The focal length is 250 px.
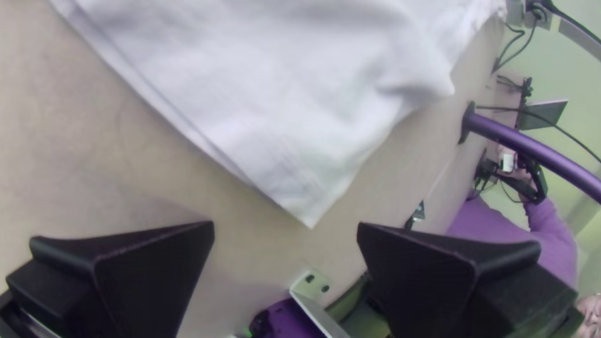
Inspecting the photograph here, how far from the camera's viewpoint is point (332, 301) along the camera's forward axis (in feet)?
0.81

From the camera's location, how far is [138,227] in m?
0.09

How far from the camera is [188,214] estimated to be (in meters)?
0.10

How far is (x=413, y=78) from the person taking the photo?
5.17 inches

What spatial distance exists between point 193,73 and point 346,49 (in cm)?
7.8

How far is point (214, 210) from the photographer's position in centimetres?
10.9

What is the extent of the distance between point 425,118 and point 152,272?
22.7cm

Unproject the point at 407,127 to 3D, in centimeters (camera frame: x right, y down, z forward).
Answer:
(8.8, -3.4, 18.7)

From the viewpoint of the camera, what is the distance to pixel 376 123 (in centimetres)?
12.7

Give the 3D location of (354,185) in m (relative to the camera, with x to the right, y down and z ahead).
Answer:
(0.038, 0.012, 0.171)

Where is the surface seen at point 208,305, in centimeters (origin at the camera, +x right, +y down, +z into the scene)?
(-5.8, 8.9, 13.4)

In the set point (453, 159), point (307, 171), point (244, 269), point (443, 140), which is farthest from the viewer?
point (453, 159)

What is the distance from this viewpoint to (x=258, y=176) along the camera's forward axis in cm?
9.7

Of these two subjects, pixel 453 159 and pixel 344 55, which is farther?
pixel 453 159

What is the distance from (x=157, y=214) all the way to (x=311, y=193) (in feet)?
0.23

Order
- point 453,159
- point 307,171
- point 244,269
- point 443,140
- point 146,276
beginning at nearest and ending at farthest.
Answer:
point 146,276 → point 307,171 → point 244,269 → point 443,140 → point 453,159

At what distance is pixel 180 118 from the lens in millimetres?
82

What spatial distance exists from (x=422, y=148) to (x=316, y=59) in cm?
16.4

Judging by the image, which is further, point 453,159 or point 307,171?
point 453,159

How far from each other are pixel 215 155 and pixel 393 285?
0.274ft

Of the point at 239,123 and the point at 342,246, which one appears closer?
the point at 239,123

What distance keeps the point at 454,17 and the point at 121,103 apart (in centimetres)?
28.1

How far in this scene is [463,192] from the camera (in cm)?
50.5
